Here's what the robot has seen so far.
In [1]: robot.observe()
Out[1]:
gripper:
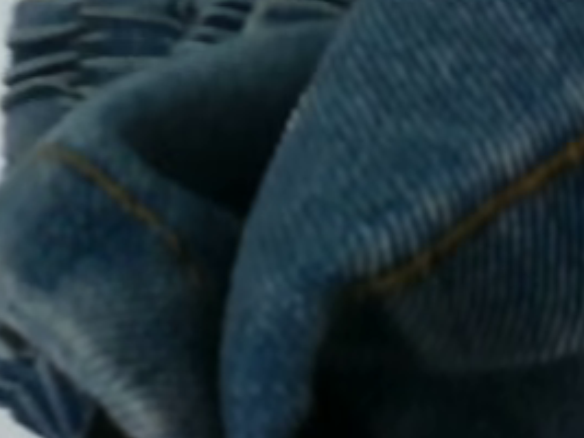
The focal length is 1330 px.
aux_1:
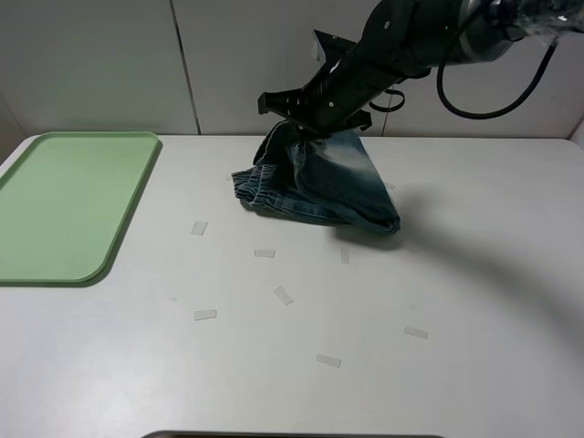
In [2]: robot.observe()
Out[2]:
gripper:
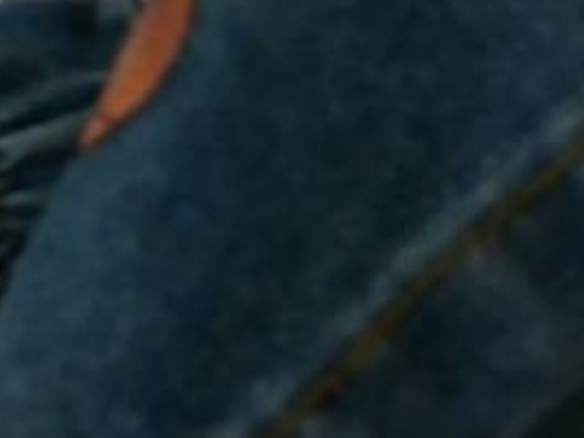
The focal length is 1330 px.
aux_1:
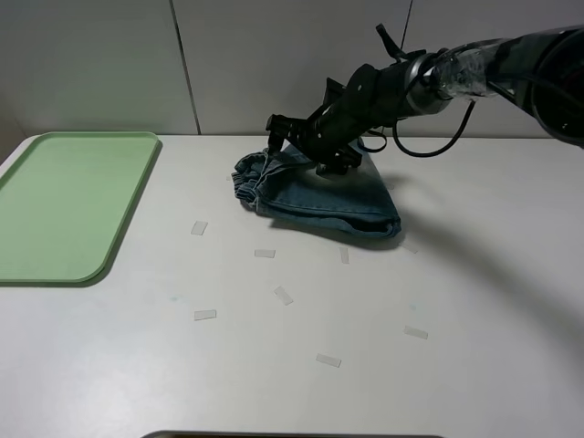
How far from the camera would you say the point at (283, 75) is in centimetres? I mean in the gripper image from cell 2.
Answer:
12.2 cm
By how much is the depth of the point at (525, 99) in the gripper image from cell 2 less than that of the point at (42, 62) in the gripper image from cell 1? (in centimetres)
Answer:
13.1 cm
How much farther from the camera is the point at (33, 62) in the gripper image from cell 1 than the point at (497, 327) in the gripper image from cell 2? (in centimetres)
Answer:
12.9 cm
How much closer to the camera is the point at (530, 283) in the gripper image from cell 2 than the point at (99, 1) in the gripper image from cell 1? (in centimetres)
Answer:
13.4 cm
